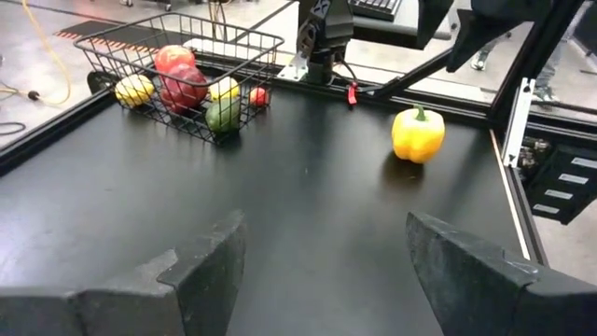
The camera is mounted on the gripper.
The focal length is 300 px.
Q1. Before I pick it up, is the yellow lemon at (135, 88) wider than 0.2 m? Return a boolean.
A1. False

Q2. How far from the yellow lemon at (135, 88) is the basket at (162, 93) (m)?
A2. 0.060

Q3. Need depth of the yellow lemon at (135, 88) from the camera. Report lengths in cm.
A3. 55.4

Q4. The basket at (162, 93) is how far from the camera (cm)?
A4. 54.0

